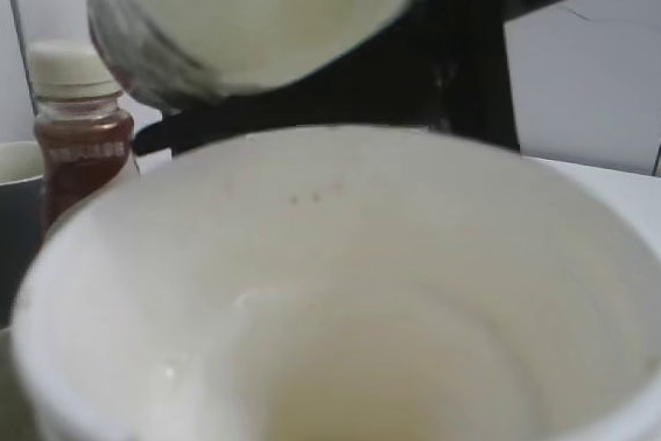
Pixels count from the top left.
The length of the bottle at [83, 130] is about 6 cm.
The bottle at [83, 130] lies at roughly 22 cm from the camera.
